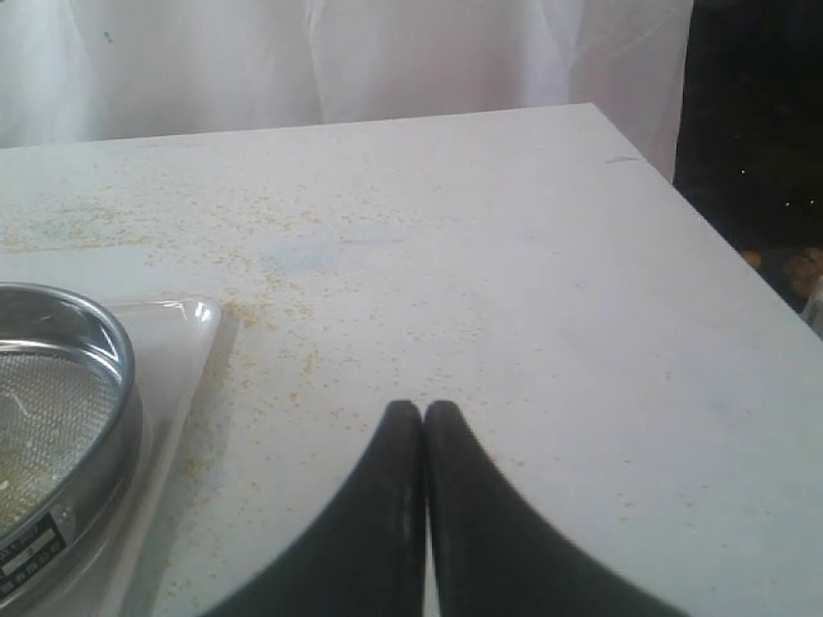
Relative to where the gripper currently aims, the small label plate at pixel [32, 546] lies 144 millimetres left and 105 millimetres down.
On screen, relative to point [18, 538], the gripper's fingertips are higher.
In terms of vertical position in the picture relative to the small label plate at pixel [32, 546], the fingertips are further up.
